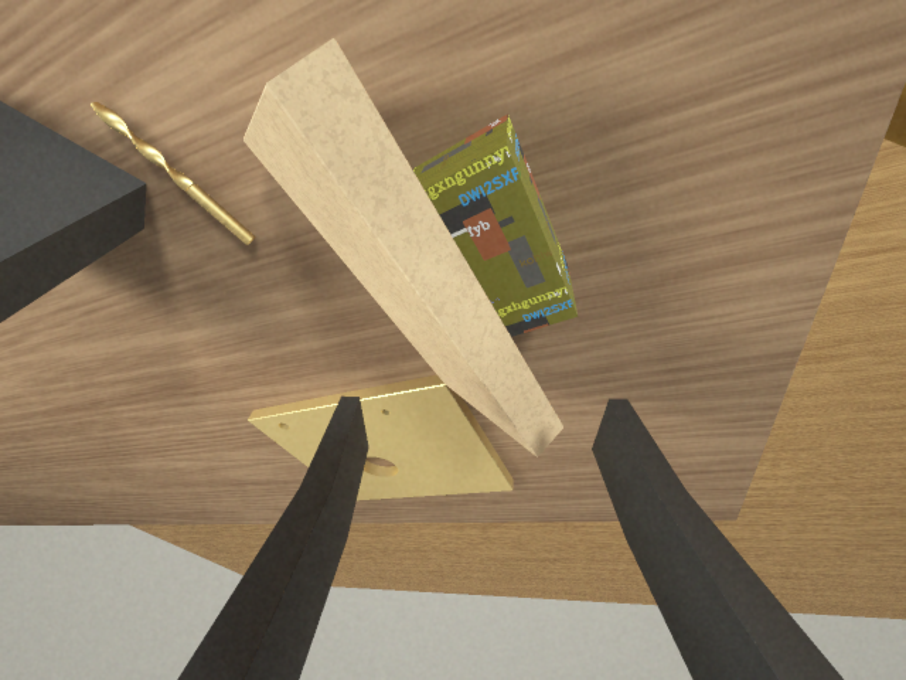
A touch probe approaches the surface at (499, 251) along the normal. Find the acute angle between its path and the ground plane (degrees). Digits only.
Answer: 90
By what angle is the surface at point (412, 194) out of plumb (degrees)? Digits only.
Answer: 46
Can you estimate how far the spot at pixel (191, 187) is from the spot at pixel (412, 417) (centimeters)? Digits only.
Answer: 18
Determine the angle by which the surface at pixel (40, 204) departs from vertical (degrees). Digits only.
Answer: 0
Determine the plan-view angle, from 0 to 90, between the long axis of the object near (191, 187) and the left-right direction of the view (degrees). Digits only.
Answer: 53
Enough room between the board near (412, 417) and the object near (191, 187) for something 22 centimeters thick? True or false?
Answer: false
